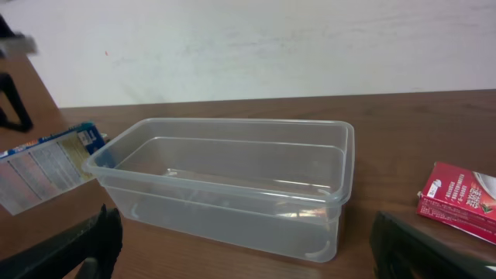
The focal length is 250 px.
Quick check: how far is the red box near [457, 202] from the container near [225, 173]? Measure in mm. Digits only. 285
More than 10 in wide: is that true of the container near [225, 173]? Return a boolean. false
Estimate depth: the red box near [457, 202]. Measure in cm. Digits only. 24.6
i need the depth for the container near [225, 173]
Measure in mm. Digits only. 396
